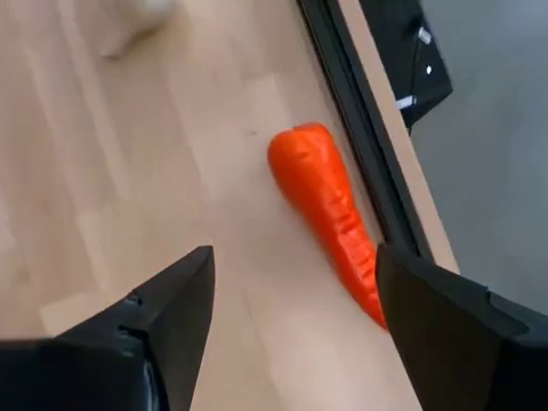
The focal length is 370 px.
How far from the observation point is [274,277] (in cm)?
24.2

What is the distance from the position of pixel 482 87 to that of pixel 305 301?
101.0 centimetres

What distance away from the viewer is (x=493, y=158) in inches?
39.48

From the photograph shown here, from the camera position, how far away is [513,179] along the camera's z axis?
997mm

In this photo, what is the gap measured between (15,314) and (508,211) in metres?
1.09

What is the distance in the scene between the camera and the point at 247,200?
0.25 metres

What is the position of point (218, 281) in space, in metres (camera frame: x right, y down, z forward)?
(-0.037, 0.050, 0.244)

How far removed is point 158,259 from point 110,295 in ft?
0.14

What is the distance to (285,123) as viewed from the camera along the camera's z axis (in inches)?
9.70

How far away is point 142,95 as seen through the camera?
0.832 ft

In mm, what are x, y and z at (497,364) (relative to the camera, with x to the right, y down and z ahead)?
(36, 26, 61)

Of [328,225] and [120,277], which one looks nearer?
[328,225]

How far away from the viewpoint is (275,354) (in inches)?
9.44

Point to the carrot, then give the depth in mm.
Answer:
(335, 222), 215 mm

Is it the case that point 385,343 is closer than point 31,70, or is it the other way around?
point 385,343

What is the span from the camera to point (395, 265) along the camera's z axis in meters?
0.09

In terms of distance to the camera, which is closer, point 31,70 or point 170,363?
point 170,363

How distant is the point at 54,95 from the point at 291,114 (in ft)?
0.56
